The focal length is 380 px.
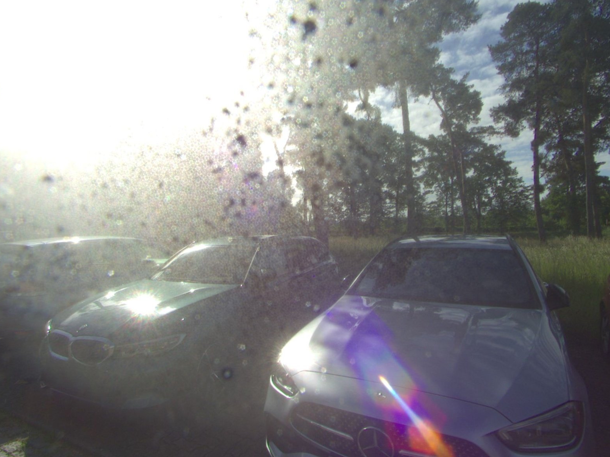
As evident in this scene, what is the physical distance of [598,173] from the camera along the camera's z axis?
43510mm

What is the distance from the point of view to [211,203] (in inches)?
954

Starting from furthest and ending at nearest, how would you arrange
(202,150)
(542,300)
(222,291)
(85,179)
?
(85,179)
(202,150)
(222,291)
(542,300)

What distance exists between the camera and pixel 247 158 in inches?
913

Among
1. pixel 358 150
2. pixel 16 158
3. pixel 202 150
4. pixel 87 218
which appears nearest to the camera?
pixel 202 150

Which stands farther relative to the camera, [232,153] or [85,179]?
[85,179]

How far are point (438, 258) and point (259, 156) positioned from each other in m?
21.1

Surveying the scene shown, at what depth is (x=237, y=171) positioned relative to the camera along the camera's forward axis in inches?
909

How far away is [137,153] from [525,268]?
24363 mm

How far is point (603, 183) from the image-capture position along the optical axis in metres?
43.1

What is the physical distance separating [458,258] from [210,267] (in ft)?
11.7

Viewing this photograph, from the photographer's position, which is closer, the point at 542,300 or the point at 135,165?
the point at 542,300

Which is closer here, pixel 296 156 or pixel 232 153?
pixel 232 153

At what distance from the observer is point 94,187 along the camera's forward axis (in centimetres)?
2978

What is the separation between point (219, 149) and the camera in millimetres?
8746

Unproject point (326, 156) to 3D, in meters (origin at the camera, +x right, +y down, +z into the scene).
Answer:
(0.53, -1.82, 10.19)

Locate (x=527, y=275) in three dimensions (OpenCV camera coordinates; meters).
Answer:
(1.74, 0.35, 3.11)

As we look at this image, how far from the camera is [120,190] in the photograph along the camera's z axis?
104ft

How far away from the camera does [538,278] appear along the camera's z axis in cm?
307

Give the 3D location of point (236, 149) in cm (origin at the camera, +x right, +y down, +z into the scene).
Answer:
(-160, -176, 887)

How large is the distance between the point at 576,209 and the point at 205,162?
1773 inches

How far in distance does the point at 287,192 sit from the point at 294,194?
21 cm

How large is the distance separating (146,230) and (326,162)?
2349 inches
